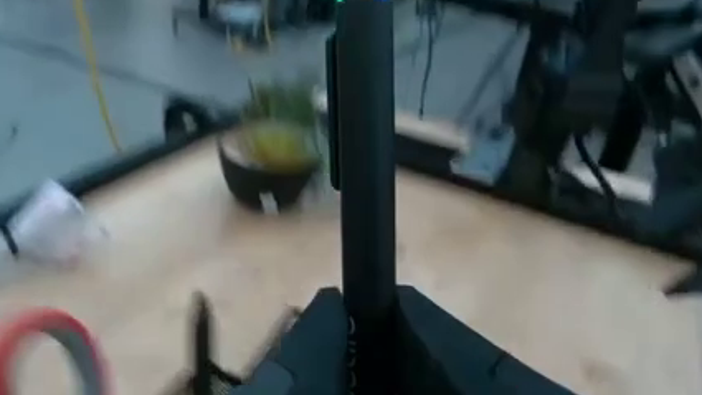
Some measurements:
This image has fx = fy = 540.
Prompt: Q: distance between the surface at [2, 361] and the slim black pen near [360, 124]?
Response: Around 119 mm.

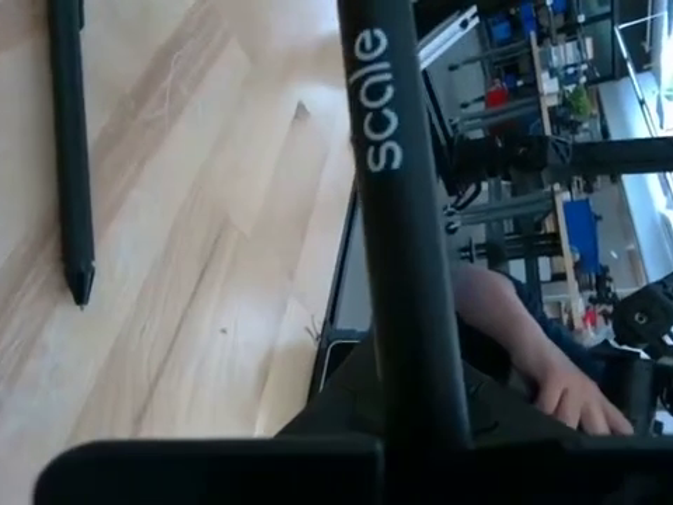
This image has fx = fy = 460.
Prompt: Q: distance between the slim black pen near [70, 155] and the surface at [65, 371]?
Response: Around 73 mm.

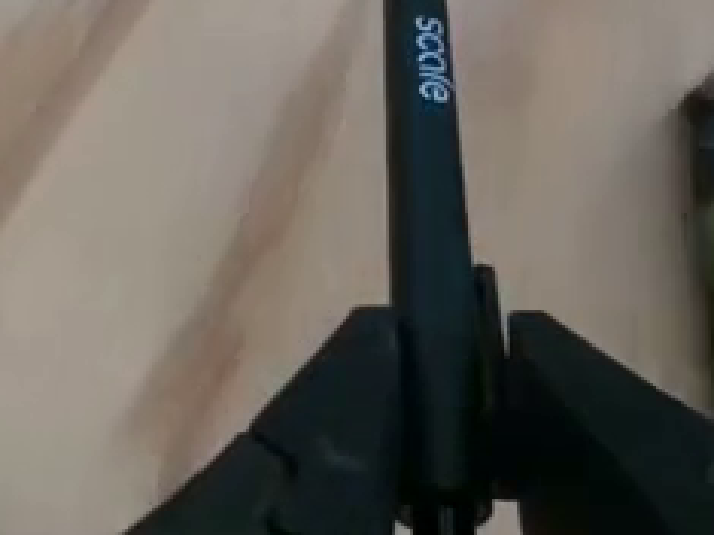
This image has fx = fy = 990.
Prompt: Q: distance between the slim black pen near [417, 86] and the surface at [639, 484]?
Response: Around 68 mm.

